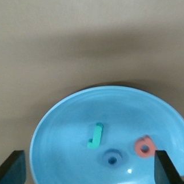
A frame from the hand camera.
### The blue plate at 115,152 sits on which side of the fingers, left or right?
My answer: right.

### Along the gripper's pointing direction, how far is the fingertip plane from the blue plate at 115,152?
It's 10.6 centimetres.

